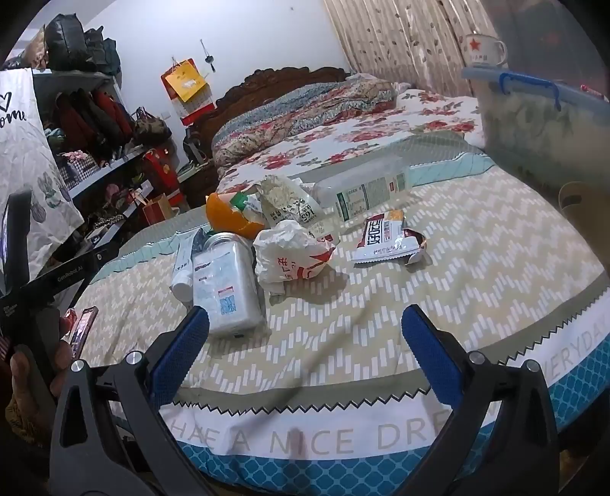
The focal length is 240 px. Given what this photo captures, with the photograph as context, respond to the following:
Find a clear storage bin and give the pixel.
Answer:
(541, 118)

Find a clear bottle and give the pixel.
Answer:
[362,190]

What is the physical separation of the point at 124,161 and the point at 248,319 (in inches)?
78.95

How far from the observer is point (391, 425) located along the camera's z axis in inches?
4.57

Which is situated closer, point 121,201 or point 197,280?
point 197,280

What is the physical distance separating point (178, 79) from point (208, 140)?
762mm

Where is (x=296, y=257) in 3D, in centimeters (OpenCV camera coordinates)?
(-0.8, 1.2, 22.0)

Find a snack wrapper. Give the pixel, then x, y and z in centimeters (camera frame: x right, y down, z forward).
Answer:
(389, 238), at (8.9, -0.7, 24.0)

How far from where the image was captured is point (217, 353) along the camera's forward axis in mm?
209

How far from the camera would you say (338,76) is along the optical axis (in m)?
1.952

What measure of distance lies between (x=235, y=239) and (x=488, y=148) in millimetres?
650

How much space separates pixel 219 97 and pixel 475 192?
2378 millimetres

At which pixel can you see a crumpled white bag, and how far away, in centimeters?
(289, 255), 22.1 centimeters

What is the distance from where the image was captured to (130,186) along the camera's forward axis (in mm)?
1573

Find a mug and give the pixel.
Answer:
[482, 47]

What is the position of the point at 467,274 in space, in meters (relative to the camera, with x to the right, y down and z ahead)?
(0.155, 0.029, 0.185)

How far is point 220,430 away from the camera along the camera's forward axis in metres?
0.137

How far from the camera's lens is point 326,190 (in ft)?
0.958

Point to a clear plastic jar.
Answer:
[225,282]

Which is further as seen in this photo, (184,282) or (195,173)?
(195,173)

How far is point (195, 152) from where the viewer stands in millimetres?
2024

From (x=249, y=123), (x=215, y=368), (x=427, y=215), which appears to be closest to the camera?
(x=215, y=368)

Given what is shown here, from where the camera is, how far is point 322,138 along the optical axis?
1101mm
